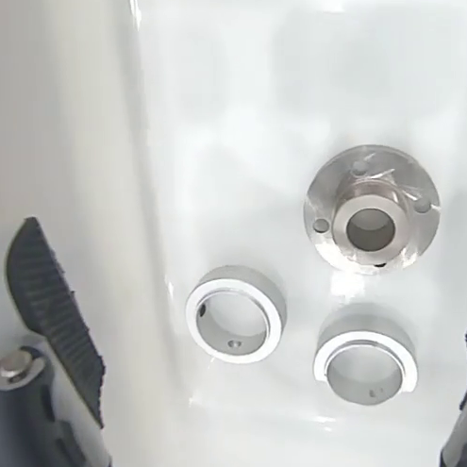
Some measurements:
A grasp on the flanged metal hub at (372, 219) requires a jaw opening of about 6 cm.
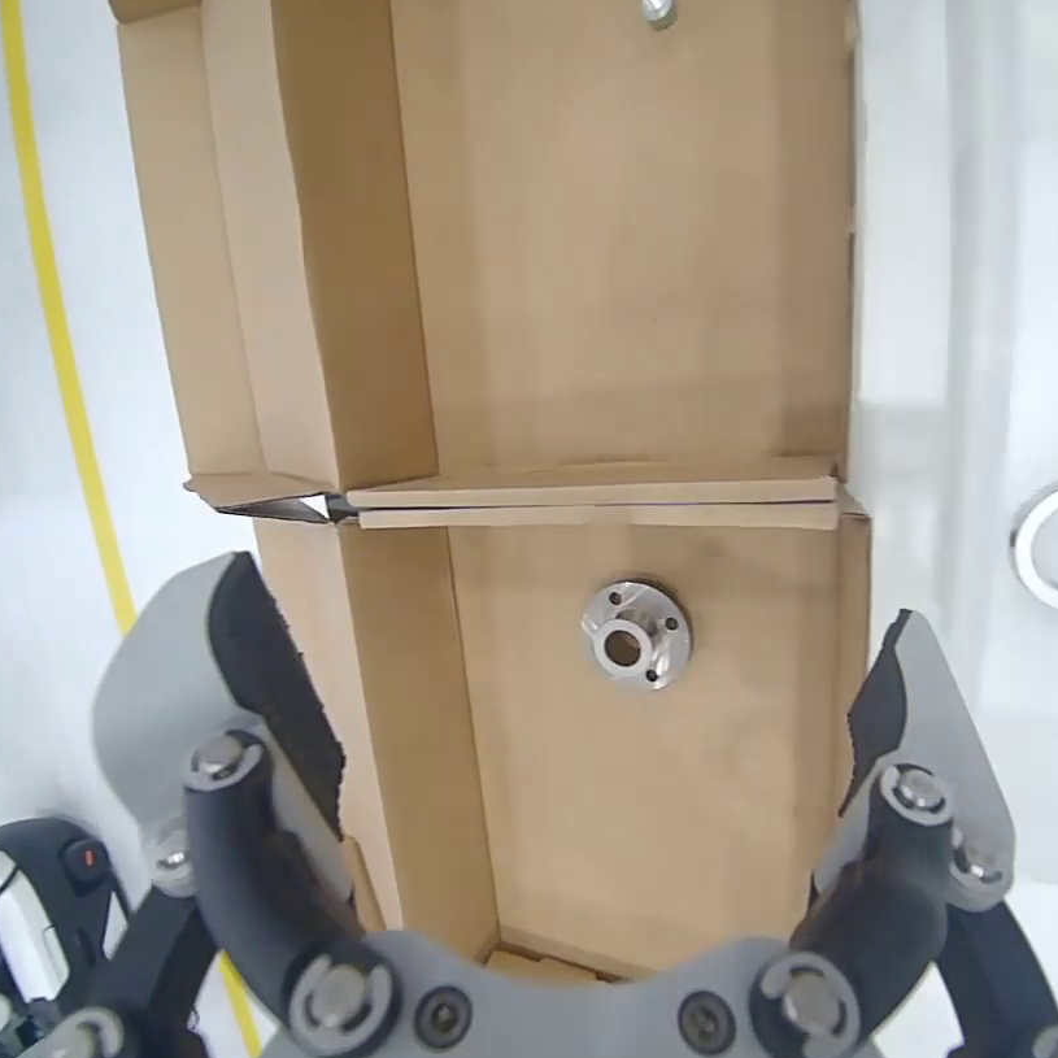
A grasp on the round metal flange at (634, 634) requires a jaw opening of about 5 cm.
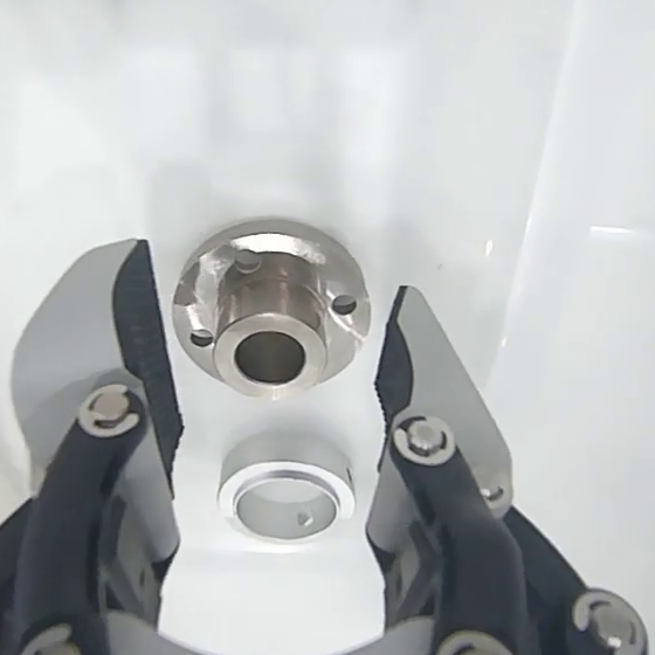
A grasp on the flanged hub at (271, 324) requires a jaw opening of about 5 cm.
